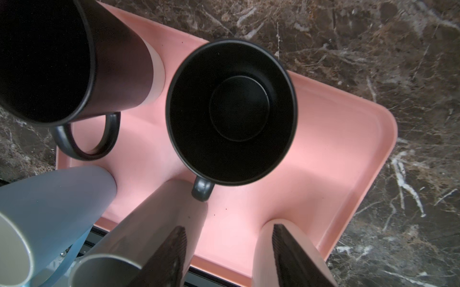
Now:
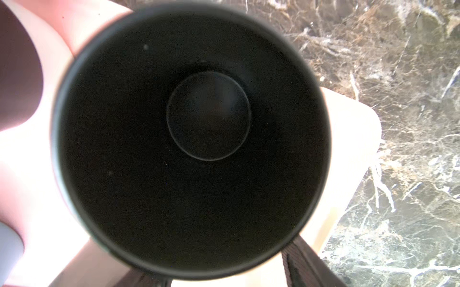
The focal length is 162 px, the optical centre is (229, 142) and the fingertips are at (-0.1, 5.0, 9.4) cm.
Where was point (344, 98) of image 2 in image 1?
[359, 99]
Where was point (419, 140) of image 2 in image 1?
[449, 143]
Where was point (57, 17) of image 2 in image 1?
[159, 45]
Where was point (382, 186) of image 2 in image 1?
[407, 187]
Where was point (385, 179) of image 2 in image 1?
[411, 180]
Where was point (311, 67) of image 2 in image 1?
[329, 73]
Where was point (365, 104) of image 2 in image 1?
[383, 105]
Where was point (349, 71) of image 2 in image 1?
[366, 76]
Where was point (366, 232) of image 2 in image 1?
[391, 234]
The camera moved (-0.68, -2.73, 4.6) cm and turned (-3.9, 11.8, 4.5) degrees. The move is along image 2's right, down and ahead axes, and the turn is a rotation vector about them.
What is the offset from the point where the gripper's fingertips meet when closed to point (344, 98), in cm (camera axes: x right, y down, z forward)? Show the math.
In image 1: (359, 99)
Lens distortion: small
Without the rotation = (359, 99) rotated by (3.9, -11.8, -4.5) degrees = (310, 85)
Disparity in x = 310 - 344 = -34 px
Pixels from centre = 310 - 229 = 81 px
Depth = (focal length * move right - pixels from centre * move ahead) / disparity = (162 * (-0.68) - 81 * 4.6) / (-34) = (-110.16 - 372.6) / (-34) = -482.76 / (-34) = 14.2 cm
Right of the camera ~ 10.1 cm
Down from the camera ~ -3.6 cm
Offset = (right, down, depth) - fingertips = (10.1, -3.6, 14.2) - (-0.1, 5.0, 9.4) = (10.2, -8.6, 4.8) cm
Between the fingers? no
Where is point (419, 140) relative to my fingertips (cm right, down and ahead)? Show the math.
In image 1: (449, 143)
Lens distortion: small
Without the rotation = (449, 143) rotated by (3.9, -11.8, -4.5) degrees = (374, 120)
Disparity in x = 374 - 419 = -45 px
Pixels from centre = 374 - 229 = 145 px
Depth = (focal length * move right - pixels from centre * move ahead) / disparity = (162 * (-0.68) - 145 * 4.6) / (-45) = (-110.16 - 667) / (-45) = -777.16 / (-45) = 17.3 cm
Right of the camera = (x - centre x) * depth / focal length = (419 - 229) * 17.3 / 162 = 20.3 cm
Down from the camera = (y - centre y) * depth / focal length = (140 - 142) * 17.3 / 162 = -0.2 cm
Offset = (right, down, depth) - fingertips = (20.3, -0.2, 17.3) - (-0.1, 5.0, 9.4) = (20.4, -5.2, 7.9) cm
Between the fingers? no
